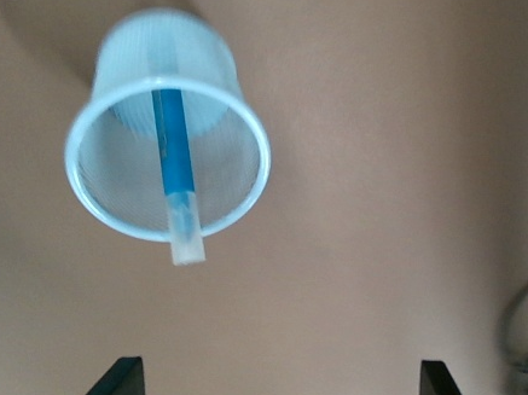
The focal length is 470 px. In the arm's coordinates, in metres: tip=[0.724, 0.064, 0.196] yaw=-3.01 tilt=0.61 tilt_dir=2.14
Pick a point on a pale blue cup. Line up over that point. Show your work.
Pale blue cup: pixel (111, 204)
Going straight down, the gripper lands at: (234, 189)
Error right in the image ≈ -0.061 m
Error up in the image ≈ 0.002 m
Image right, in the arm's axes = (cos(yaw), sin(yaw)) = (cos(-3.01), sin(-3.01)) = (-0.991, -0.131)
Image up, in the arm's axes = (-sin(yaw), cos(yaw)) = (0.131, -0.991)
Move = error right · image right + error up · image up = -0.061 · (-0.991, -0.131) + 0.002 · (0.131, -0.991) = (0.061, 0.006) m
Target = tip + move = (0.724, 0.064) + (0.061, 0.006) = (0.785, 0.070) m
Length of the move = √(0.061² + 0.006²) = 0.061 m
Lined up before moving (within 0.02 m)? 0.061 ≥ 0.02, so no
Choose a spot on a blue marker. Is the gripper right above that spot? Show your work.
Blue marker: pixel (173, 145)
Going straight down, the gripper lands at: (234, 189)
Error right in the image ≈ -0.026 m
Error up in the image ≈ 0.024 m
Image right, in the arm's axes = (cos(yaw), sin(yaw)) = (cos(-3.01), sin(-3.01)) = (-0.991, -0.131)
Image up, in the arm's axes = (-sin(yaw), cos(yaw)) = (0.131, -0.991)
Move = error right · image right + error up · image up = -0.026 · (-0.991, -0.131) + 0.024 · (0.131, -0.991) = (0.029, -0.020) m
Target = tip + move = (0.724, 0.064) + (0.029, -0.020) = (0.753, 0.044) m
Length of the move = √(0.029² + (-0.020)²) = 0.035 m
Lined up (within 0.02 m)? 0.035 ≥ 0.02, so no
